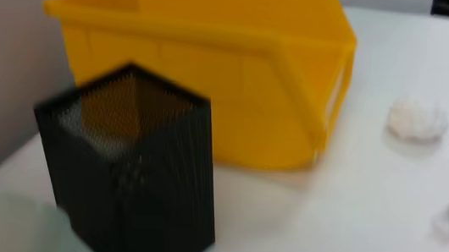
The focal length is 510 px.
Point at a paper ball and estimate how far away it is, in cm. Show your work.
Position in the image: (418, 118)
Opposite edges: (412, 141), (422, 100)
Apparent span = √((422 − 412)² + (141 − 100)²) = 42 px
Physical span ≈ 3.5 cm
Depth = focal length × physical span ÷ apparent span = 510 × 3.5 ÷ 42 = 42.5 cm
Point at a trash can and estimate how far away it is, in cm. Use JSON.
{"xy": [207, 61], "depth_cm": 36.0}
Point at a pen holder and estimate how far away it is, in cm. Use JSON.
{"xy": [135, 180], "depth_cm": 26.0}
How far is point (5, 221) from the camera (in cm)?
30.9
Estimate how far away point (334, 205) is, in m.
0.366
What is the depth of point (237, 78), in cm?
35.6
